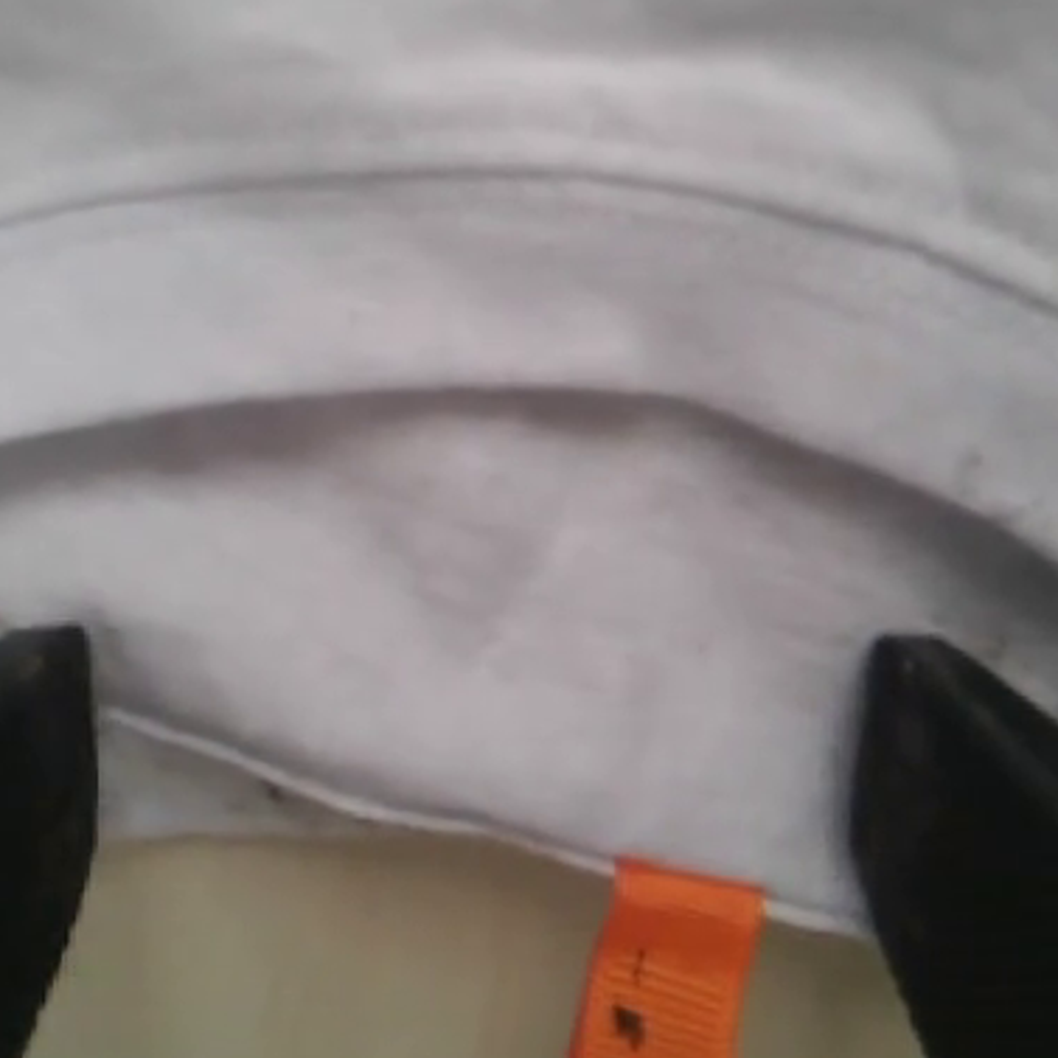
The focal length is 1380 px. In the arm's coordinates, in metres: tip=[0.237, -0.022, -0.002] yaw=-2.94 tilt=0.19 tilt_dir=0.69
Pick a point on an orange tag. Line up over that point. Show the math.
Orange tag: at (663, 989)
Going straight down, the gripper lands at: (493, 731)
Error right in the picture ≈ 0.015 m
Error up in the picture ≈ -0.014 m
Picture right, in the arm's axes = (cos(yaw), sin(yaw)) = (cos(-2.94), sin(-2.94)) = (-0.980, -0.200)
Picture up, in the arm's axes = (-sin(yaw), cos(yaw)) = (0.200, -0.980)
Move = error right · picture right + error up · picture up = 0.015 · (-0.980, -0.200) + (-0.014) · (0.200, -0.980) = (-0.018, 0.011) m
Target = tip + move = (0.237, -0.022) + (-0.018, 0.011) = (0.219, -0.011) m
Length of the move = √((-0.018)² + 0.011²) = 0.021 m
Already lined up (within 0.02 m)? 0.021 ≥ 0.02, so no
